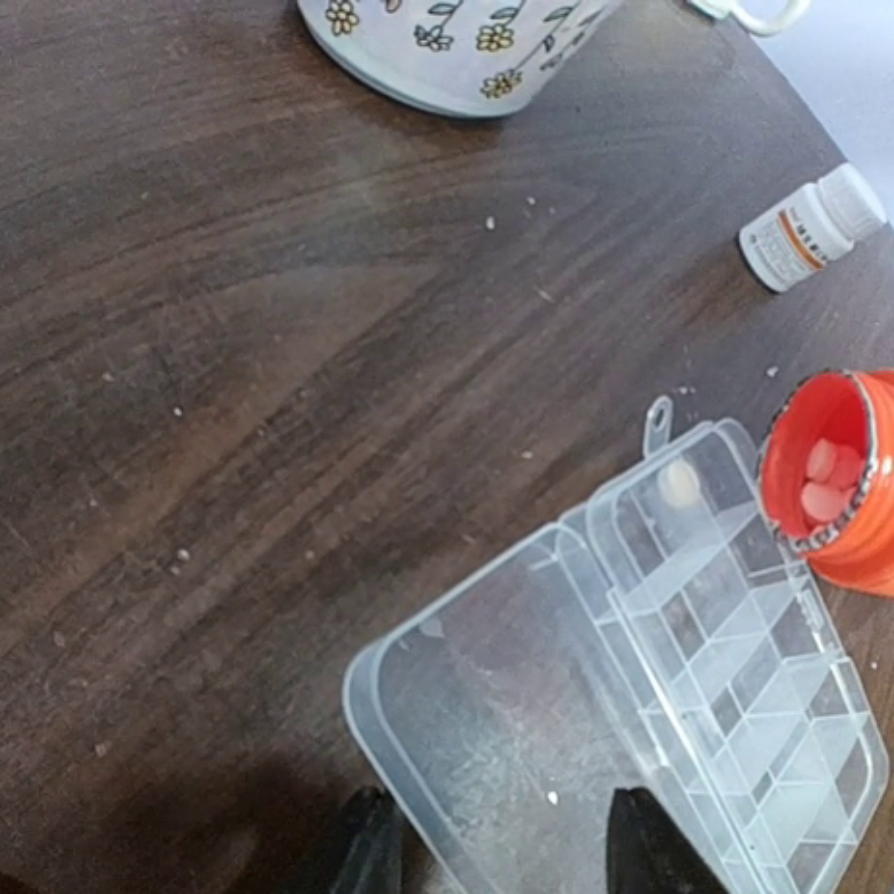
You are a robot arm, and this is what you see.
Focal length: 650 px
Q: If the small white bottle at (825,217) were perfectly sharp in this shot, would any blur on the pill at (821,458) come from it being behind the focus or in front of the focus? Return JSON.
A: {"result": "in front of the focus"}
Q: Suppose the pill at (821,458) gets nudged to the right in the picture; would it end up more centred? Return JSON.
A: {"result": "no"}
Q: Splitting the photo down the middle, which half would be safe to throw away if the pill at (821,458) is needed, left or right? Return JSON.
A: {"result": "left"}
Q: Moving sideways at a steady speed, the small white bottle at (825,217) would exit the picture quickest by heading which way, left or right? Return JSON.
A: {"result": "right"}
